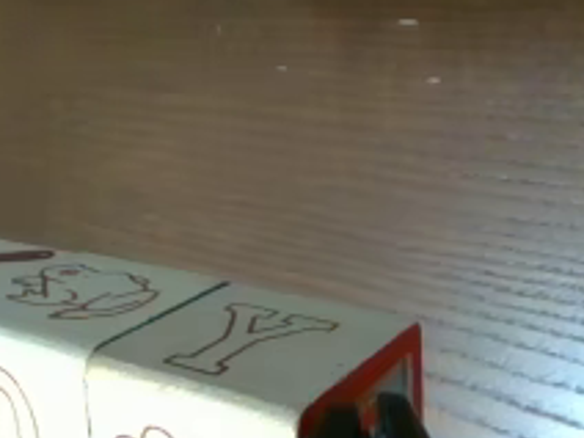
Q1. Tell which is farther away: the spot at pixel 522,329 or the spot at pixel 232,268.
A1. the spot at pixel 232,268

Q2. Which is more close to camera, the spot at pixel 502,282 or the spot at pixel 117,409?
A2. the spot at pixel 117,409

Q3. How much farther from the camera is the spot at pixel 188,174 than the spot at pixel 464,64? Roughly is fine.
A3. 0.06 m

